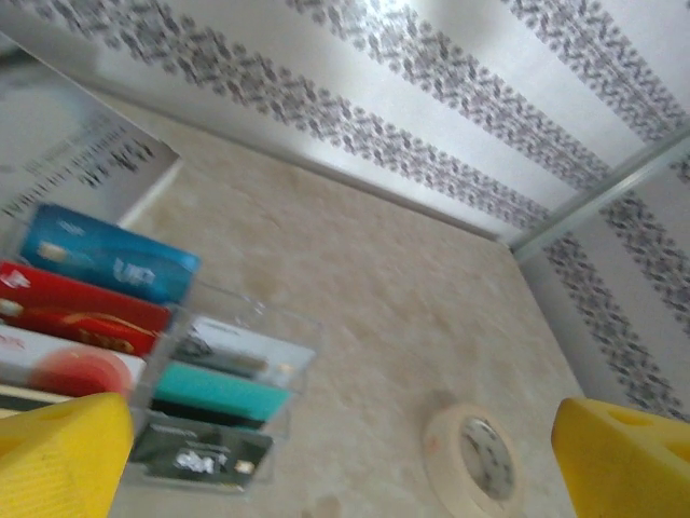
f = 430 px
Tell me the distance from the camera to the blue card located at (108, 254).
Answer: 24.4 cm
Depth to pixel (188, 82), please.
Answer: 49.4 cm
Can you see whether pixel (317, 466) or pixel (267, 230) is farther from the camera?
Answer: pixel (267, 230)
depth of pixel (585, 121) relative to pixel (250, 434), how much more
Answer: 40.2 cm
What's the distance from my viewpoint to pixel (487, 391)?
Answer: 57.0 cm
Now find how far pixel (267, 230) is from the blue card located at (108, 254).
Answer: 25.4 cm
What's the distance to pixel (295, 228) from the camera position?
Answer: 52.1 cm
